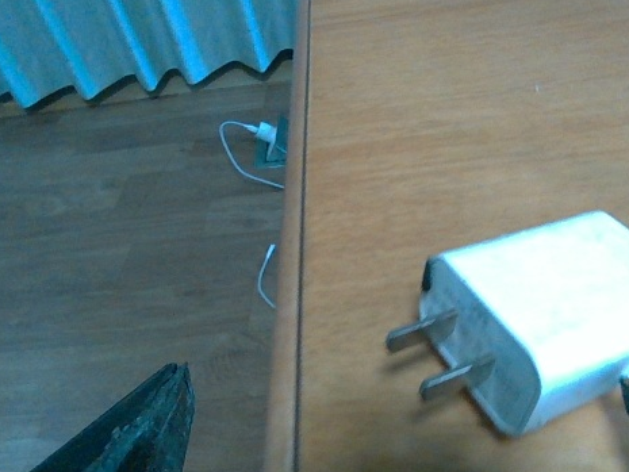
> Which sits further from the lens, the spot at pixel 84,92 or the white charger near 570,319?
It would be the spot at pixel 84,92.
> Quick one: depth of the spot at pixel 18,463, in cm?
Around 70.8 centimetres.
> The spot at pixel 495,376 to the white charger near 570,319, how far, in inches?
That's roughly 0.7 inches.
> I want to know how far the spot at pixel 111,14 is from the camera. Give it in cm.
127.5 centimetres or so.
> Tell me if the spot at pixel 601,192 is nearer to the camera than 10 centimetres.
no
